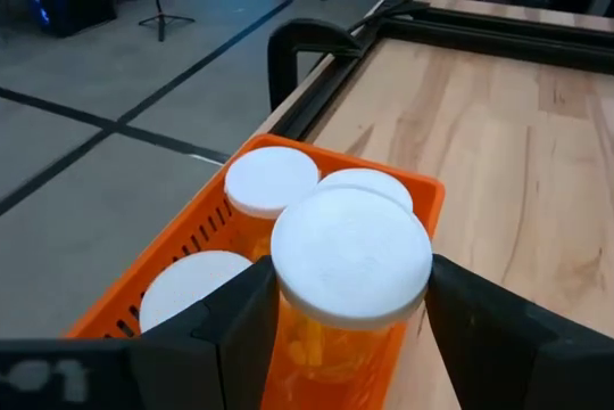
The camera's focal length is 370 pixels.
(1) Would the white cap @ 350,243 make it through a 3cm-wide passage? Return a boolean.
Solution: false
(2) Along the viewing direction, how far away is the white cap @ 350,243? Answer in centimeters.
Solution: 9.9
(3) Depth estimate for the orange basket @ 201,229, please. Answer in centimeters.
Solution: 18.5
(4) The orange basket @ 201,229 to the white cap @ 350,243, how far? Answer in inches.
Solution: 4.3
